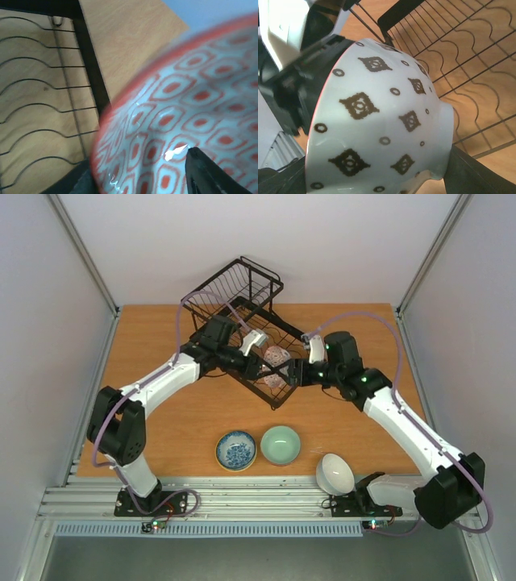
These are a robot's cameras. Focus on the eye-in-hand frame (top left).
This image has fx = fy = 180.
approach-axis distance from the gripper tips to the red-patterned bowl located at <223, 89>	4cm
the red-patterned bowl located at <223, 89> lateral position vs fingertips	5cm right
